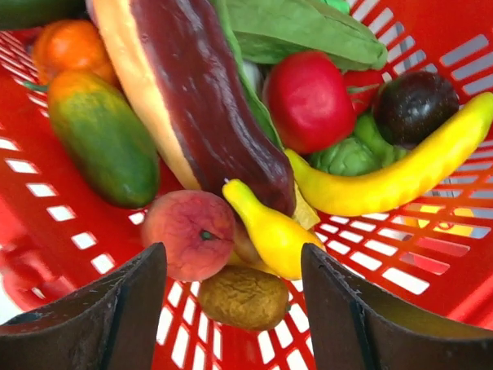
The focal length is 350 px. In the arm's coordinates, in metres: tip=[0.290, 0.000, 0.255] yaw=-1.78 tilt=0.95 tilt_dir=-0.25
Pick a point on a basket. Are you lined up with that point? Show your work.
Basket: at (479, 264)
Where the gripper would land if lowered straight down: (229, 240)
Error right in the image ≈ 0.127 m
Error up in the image ≈ -0.011 m
Image right, in the arm's axes = (cos(yaw), sin(yaw)) = (cos(-1.78), sin(-1.78)) = (-0.208, -0.978)
Image up, in the arm's axes = (-sin(yaw), cos(yaw)) = (0.978, -0.208)
Move = error right * image right + error up * image up = 0.127 * (-0.208, -0.978) + (-0.011) * (0.978, -0.208) = (-0.037, -0.122) m
Target = tip + move = (0.290, 0.000) + (-0.037, -0.122) = (0.253, -0.122) m
Distance to move = sqrt((-0.037)^2 + (-0.122)^2) = 0.127 m
Lined up (within 0.02 m)? 0.127 >= 0.02, so no
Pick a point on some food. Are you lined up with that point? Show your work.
Food: at (102, 134)
Where the gripper would land if lowered straight down: (229, 240)
Error right in the image ≈ -0.076 m
Error up in the image ≈ 0.064 m
Image right, in the arm's axes = (cos(yaw), sin(yaw)) = (cos(-1.78), sin(-1.78)) = (-0.208, -0.978)
Image up, in the arm's axes = (-sin(yaw), cos(yaw)) = (0.978, -0.208)
Move = error right * image right + error up * image up = -0.076 * (-0.208, -0.978) + 0.064 * (0.978, -0.208) = (0.078, 0.061) m
Target = tip + move = (0.290, 0.000) + (0.078, 0.061) = (0.368, 0.061) m
Distance to move = sqrt(0.078^2 + 0.061^2) = 0.099 m
Lined up (within 0.02 m)? 0.099 >= 0.02, so no
